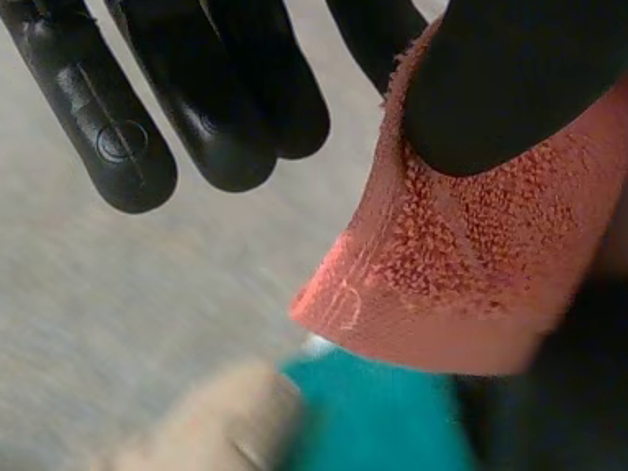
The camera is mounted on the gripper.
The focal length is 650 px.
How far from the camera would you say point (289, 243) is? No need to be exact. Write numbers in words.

Sixty centimetres.

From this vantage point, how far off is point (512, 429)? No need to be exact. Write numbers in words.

Twenty-one centimetres.

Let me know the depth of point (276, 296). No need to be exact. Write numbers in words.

Sixty centimetres.

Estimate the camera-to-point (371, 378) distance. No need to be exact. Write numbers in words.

Twenty-eight centimetres.

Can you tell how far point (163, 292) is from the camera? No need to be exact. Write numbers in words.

Fifty-eight centimetres.

